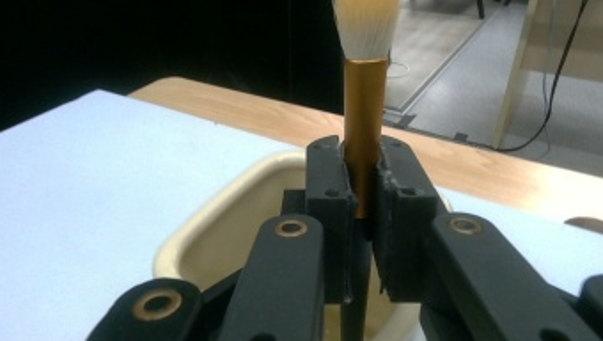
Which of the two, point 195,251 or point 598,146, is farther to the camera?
point 598,146

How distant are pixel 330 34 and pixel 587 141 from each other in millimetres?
1152

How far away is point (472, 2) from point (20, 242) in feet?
12.057

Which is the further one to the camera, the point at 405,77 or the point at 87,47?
the point at 405,77

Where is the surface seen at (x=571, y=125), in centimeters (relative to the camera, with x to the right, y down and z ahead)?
(120.0, -20.1, 162.7)

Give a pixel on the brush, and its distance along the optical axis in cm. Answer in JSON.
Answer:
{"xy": [364, 75], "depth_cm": 9.3}

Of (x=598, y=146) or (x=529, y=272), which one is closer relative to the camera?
(x=529, y=272)

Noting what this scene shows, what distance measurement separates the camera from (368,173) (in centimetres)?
10.3

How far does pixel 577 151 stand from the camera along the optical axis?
1471mm

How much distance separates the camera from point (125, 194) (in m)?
0.329

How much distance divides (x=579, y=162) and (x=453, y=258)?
5.624ft

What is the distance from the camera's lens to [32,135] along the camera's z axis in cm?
41.9

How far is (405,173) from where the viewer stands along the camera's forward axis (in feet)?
0.295

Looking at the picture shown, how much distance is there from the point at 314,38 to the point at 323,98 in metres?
0.248

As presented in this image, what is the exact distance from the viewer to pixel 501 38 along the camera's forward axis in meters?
2.496

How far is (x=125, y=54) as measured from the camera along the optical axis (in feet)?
3.932

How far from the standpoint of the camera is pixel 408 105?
186.8 centimetres

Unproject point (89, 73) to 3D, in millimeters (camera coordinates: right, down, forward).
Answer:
(-589, -269, 1121)
